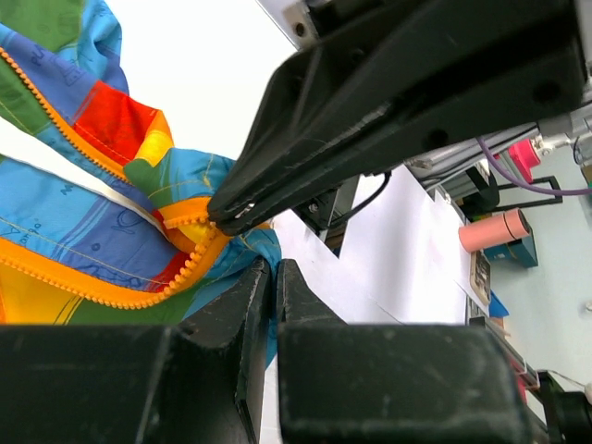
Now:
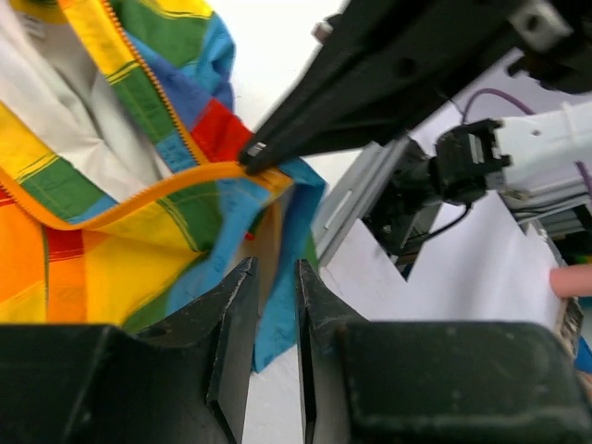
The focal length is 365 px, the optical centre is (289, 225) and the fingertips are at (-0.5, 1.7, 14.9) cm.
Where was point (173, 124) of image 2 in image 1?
[47, 116]
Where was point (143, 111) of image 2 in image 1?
[4, 102]
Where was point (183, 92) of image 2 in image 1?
[57, 77]
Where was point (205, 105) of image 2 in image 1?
[89, 91]
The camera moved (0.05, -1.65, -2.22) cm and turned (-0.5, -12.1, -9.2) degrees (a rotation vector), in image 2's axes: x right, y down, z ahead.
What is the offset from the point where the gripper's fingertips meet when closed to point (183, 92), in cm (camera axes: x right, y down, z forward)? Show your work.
Same point in image 1: (57, 77)
Lens distortion: small
Corrected for the turn = (57, 77) rotated by (0.5, 12.1, 9.2) degrees = (176, 61)
Parallax in y = 61 - 92 = -31 px
Pixels from centre = 61 - 225 = -164 px
Depth = (focal length * move down - pixels from centre * move ahead) / parallax = (365 * (-1.65) - (-164) * (-2.22)) / (-31) = (-602.25 - 364.08) / (-31) = -966.33 / (-31) = 31.2 cm
Right of the camera = (x - centre x) * depth / focal length = (183 - 289) * 31.2 / 365 = -9.1 cm
Down from the camera = (y - centre y) * depth / focal length = (92 - 225) * 31.2 / 365 = -11.4 cm
From the fingertips = (right, down, depth) - fingertips = (-9.1, -11.4, 31.2) - (-0.5, 1.7, 14.9) = (-8.6, -13.1, 16.3) cm
Between the fingers? no
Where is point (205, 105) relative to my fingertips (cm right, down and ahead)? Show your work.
Same point in image 1: (89, 91)
Lens distortion: small
Corrected for the turn = (89, 91) rotated by (0.5, 12.1, 9.2) degrees = (201, 76)
Parallax in y = 76 - 105 = -29 px
Pixels from centre = 76 - 225 = -149 px
Depth = (focal length * move down - pixels from centre * move ahead) / parallax = (365 * (-1.65) - (-149) * (-2.22)) / (-29) = (-602.25 - 330.78) / (-29) = -933.03 / (-29) = 32.2 cm
Right of the camera = (x - centre x) * depth / focal length = (205 - 289) * 32.2 / 365 = -7.4 cm
Down from the camera = (y - centre y) * depth / focal length = (105 - 225) * 32.2 / 365 = -10.6 cm
From the fingertips = (right, down, depth) - fingertips = (-7.4, -10.6, 32.2) - (-0.5, 1.7, 14.9) = (-6.9, -12.3, 17.3) cm
Between the fingers? no
